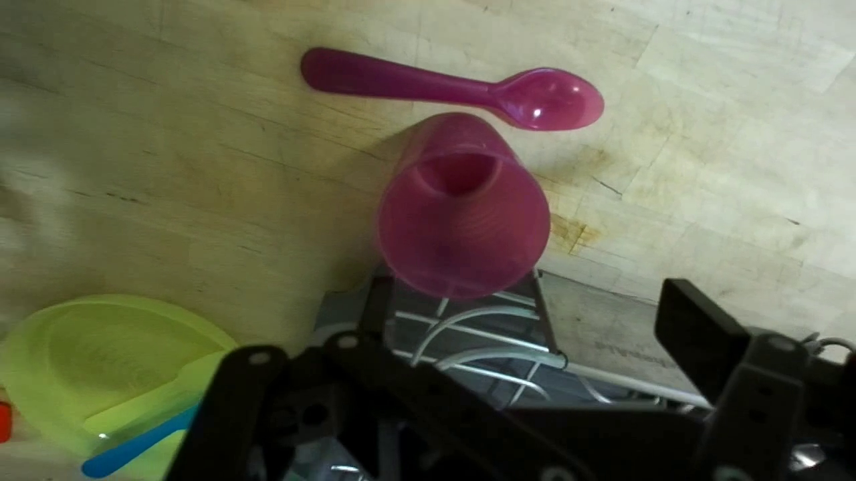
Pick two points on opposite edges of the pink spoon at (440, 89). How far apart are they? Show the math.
Actual size ≈ 16.2 cm
Endpoints: (302, 77), (603, 105)
Apparent size = √((603 − 302)² + (105 − 77)²) = 302 px
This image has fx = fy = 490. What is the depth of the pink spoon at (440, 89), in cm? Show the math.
Depth = focal length × actual size / apparent size = 490 × 16.2 / 302 = 26.3 cm
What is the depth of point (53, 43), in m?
0.251
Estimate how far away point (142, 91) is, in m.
0.264
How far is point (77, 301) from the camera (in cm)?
31.6
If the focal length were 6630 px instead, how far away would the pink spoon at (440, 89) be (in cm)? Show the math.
Depth = focal length × actual size / apparent size = 6630 × 16.2 / 302 = 355.6 cm
